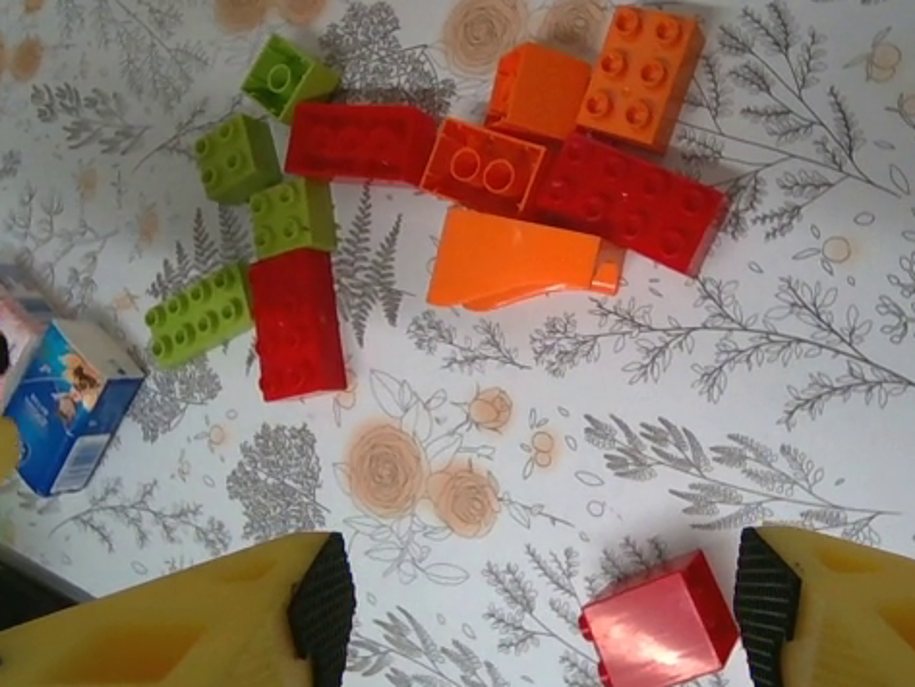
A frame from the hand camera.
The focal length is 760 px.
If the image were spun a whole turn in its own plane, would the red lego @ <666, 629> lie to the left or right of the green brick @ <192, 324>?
right
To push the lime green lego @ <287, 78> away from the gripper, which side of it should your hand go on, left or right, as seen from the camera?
right
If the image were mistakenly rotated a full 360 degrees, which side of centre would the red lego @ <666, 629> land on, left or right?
right
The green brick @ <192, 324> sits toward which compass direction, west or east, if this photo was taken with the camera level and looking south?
east
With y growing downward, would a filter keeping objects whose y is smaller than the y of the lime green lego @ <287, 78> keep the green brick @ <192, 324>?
no
